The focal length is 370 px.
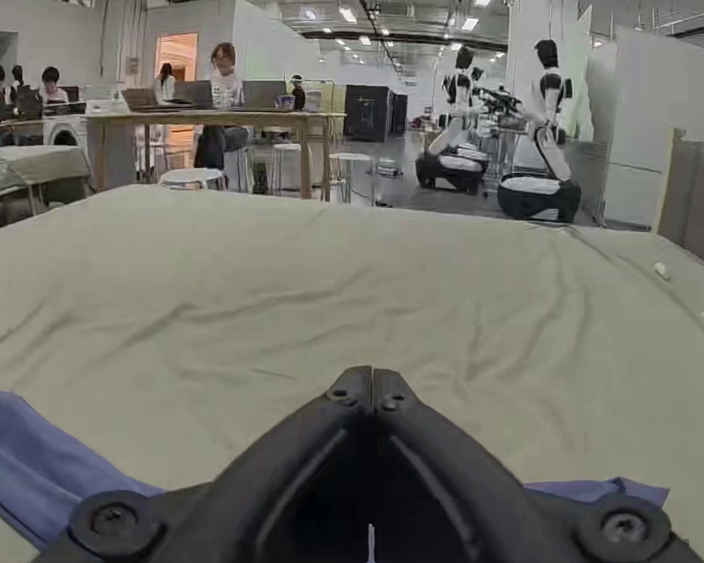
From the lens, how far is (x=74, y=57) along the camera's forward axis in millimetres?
4890

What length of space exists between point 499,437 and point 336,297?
342mm

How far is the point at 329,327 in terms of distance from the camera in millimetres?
523

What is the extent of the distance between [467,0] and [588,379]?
9.18 m

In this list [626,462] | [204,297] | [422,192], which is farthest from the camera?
[422,192]

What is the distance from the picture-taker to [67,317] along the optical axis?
0.46 metres

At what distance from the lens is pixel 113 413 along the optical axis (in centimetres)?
33.1

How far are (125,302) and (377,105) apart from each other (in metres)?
8.06

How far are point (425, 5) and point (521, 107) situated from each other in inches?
271.94

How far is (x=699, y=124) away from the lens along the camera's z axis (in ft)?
6.58

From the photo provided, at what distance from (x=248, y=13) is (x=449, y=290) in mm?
7774

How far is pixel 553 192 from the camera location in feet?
8.43

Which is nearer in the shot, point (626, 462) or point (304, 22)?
point (626, 462)

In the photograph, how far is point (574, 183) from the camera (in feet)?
8.42

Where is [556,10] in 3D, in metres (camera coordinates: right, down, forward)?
(3.213, -4.100, 4.043)

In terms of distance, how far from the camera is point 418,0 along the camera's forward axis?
22.673ft

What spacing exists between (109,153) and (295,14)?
7526 mm

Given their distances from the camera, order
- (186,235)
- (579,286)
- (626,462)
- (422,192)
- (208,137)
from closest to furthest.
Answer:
1. (626,462)
2. (579,286)
3. (186,235)
4. (208,137)
5. (422,192)

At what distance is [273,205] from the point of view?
3.589 feet

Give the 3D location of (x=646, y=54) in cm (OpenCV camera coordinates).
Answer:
(243.9, -174.7, 194.8)

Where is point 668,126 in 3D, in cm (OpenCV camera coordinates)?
(267.9, -117.1, 213.8)

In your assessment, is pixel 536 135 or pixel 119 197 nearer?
pixel 119 197

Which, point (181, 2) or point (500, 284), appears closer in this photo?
point (500, 284)
